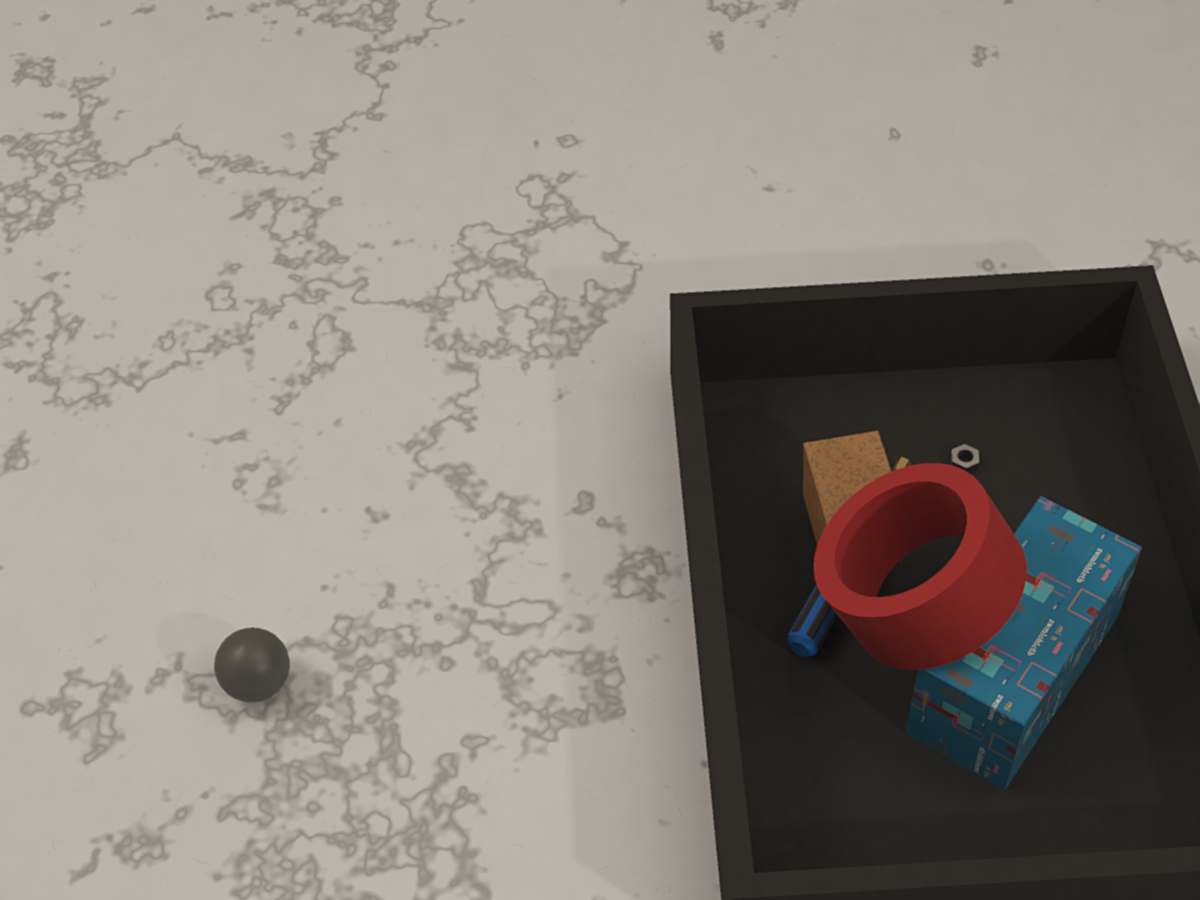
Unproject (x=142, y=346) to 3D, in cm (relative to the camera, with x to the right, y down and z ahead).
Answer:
(-30.5, -6.9, 120.4)

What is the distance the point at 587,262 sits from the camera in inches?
48.76

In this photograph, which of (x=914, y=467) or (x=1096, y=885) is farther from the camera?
(x=914, y=467)

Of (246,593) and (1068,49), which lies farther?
(1068,49)

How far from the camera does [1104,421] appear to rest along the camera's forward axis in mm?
1133

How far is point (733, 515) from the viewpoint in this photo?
1.097m

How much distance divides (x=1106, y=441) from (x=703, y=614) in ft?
1.039

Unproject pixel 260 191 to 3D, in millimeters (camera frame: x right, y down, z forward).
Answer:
(-244, -185, 1293)

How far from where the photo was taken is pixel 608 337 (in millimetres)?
1195

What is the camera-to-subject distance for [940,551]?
1.076 m

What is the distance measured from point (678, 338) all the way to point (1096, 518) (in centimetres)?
27.4

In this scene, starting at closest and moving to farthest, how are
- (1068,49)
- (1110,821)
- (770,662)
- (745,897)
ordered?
(745,897) < (1110,821) < (770,662) < (1068,49)

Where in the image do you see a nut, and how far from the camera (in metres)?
[967,454], 1.115 metres

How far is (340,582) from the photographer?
108.0 centimetres

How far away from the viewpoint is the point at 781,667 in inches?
40.53

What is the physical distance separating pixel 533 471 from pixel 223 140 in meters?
0.393

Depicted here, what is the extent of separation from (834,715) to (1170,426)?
0.876ft

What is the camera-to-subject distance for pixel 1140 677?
1.018 meters
